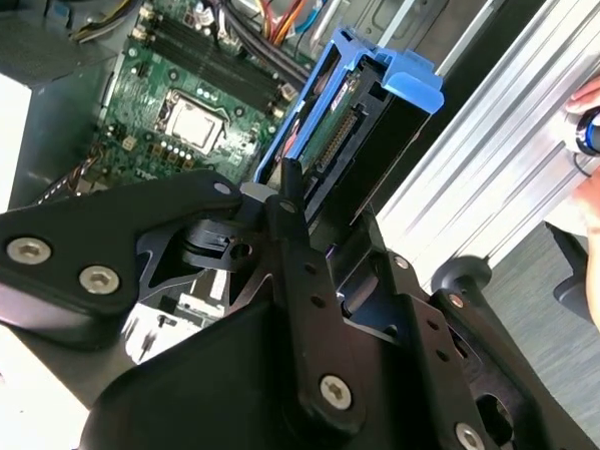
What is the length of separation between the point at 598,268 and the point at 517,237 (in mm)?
187

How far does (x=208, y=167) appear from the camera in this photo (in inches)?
17.75

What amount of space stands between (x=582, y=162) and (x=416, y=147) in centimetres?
31.2

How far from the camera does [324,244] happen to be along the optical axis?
145mm

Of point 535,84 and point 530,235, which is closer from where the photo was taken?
point 535,84

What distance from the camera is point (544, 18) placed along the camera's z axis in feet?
1.266

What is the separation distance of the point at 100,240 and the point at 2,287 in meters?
0.018

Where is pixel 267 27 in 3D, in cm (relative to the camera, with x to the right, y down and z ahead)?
(-2.6, -16.1, 32.3)

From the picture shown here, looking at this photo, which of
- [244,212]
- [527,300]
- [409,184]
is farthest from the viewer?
[527,300]

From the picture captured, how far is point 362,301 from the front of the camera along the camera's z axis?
12.6 cm

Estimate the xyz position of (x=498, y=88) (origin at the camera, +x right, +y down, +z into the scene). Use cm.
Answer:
(21.0, -14.4, 42.0)

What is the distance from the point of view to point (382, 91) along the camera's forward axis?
0.126m

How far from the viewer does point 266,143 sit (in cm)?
43.3

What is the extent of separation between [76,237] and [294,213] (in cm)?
5.9

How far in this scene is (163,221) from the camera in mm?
87

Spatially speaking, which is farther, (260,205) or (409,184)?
(409,184)

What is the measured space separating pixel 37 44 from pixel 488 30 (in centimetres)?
34.4

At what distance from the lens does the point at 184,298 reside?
0.399 m

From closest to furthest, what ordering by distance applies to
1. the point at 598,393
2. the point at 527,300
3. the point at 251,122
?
the point at 251,122, the point at 527,300, the point at 598,393

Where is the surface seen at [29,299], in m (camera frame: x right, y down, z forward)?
(-0.042, 0.011, 0.060)

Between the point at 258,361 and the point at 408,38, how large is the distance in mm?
398

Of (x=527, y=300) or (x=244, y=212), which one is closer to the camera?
(x=244, y=212)

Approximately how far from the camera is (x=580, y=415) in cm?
207.4
